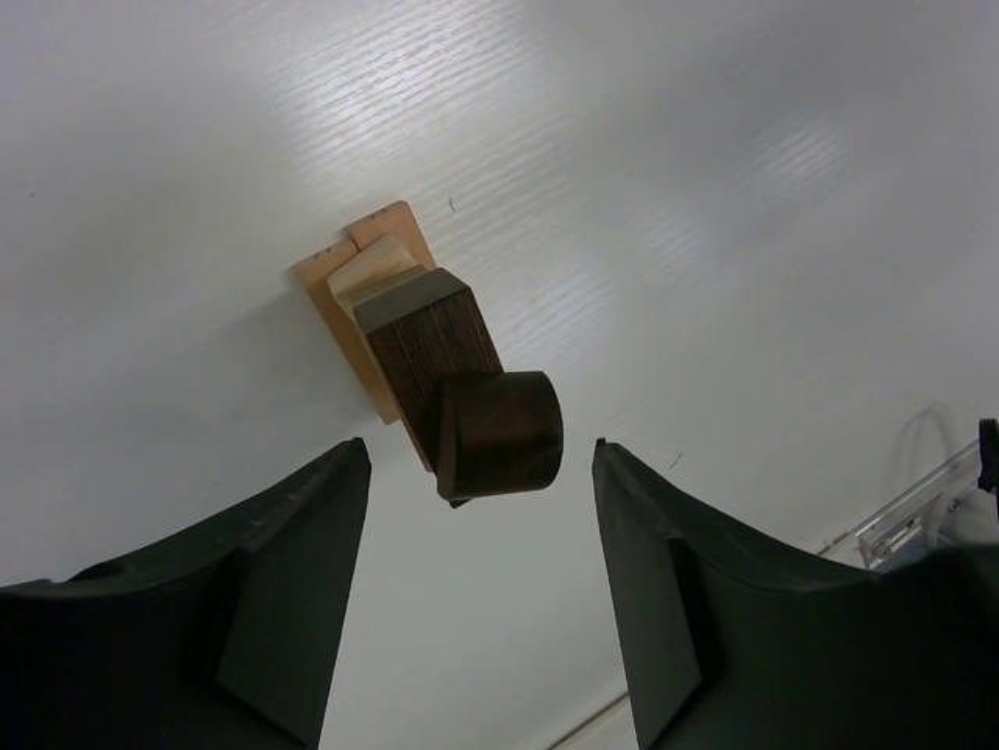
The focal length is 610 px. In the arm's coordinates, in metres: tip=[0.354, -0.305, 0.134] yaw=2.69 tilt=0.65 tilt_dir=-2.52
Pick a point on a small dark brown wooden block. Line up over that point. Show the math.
Small dark brown wooden block: at (425, 332)
Going straight down, the gripper lands at: (470, 442)
Error right in the image ≈ -0.007 m
Error up in the image ≈ 0.026 m
Image right, in the arm's axes = (cos(yaw), sin(yaw)) = (cos(2.69), sin(2.69)) = (-0.900, 0.436)
Image up, in the arm's axes = (-sin(yaw), cos(yaw)) = (-0.436, -0.900)
Move = error right * image right + error up * image up = -0.007 * (-0.900, 0.436) + 0.026 * (-0.436, -0.900) = (-0.005, -0.026) m
New position = tip + move = (0.354, -0.305) + (-0.005, -0.026) = (0.349, -0.331) m
Length of the move = sqrt((-0.005)^2 + (-0.026)^2) = 0.026 m
Already lined up (within 0.02 m)? 0.026 >= 0.02, so no
